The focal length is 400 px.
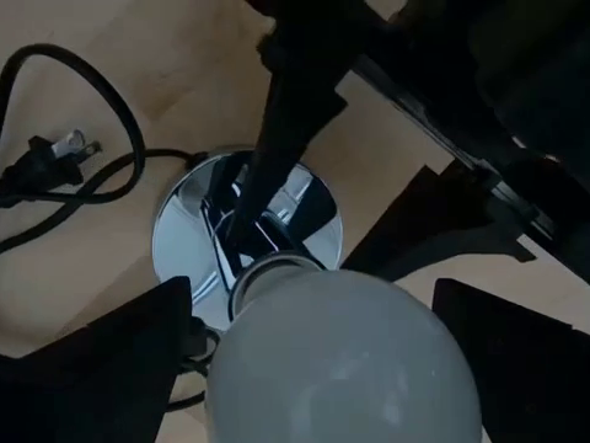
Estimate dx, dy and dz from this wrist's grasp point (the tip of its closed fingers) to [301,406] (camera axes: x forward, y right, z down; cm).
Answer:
(-3.6, -0.4, 1.5)

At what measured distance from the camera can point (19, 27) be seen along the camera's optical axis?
161 millimetres

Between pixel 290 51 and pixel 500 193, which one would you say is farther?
pixel 500 193

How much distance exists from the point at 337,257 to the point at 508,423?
144mm

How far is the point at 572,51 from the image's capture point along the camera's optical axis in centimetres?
6.4

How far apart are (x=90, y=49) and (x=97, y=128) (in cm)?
3.4

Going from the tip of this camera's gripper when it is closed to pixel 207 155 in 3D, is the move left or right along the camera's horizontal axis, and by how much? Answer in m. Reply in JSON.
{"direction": "left", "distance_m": 0.048}

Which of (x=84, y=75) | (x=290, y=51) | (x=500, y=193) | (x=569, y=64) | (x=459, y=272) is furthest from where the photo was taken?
(x=459, y=272)

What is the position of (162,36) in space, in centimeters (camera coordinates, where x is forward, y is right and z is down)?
(17.8, -6.0, -8.4)

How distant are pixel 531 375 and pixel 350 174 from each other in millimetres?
158

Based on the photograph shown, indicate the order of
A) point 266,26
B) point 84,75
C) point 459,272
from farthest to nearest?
point 459,272, point 266,26, point 84,75

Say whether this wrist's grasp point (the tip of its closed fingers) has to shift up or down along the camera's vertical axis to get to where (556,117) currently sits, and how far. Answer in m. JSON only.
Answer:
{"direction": "up", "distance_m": 0.037}

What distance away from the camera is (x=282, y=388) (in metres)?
0.074

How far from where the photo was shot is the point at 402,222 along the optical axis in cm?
16.3

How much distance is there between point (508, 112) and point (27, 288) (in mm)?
214

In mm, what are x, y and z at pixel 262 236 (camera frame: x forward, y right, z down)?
(178, -15, 7)

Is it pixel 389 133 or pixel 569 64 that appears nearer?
pixel 569 64

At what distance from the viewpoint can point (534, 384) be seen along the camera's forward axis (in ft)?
0.244

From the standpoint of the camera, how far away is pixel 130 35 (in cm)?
17.4

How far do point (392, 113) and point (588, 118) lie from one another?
157 millimetres

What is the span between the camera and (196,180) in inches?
7.62

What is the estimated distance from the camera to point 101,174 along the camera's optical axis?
18.4cm

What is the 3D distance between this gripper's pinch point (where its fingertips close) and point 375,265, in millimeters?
59

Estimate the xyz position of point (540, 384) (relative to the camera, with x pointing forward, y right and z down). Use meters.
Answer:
(0.073, 0.044, 0.029)

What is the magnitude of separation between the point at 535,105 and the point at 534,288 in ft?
0.852

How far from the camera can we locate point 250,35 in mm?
189

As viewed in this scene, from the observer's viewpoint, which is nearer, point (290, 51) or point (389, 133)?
point (290, 51)
